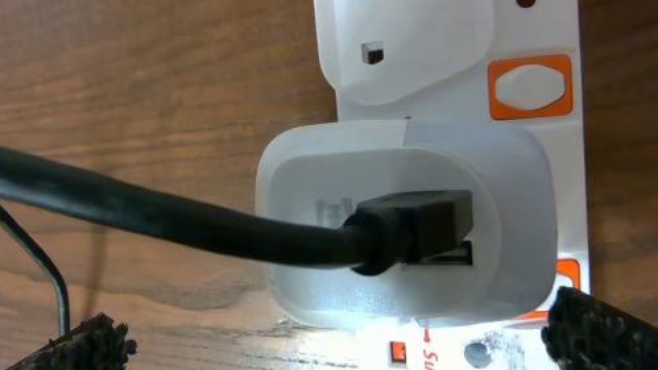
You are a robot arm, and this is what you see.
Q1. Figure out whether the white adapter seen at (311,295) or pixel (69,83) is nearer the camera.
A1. The white adapter seen at (311,295) is the nearer one.

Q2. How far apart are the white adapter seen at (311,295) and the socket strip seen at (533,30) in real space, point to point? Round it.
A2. roughly 0.09m

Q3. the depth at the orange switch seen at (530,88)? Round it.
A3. 0.11m, roughly.

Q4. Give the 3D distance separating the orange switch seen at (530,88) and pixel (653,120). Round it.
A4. Roughly 0.04m in a straight line.

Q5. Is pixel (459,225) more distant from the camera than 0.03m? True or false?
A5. True.

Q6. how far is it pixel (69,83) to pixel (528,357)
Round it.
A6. 0.22m or so.

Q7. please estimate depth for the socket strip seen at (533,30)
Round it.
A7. Around 0.11m.

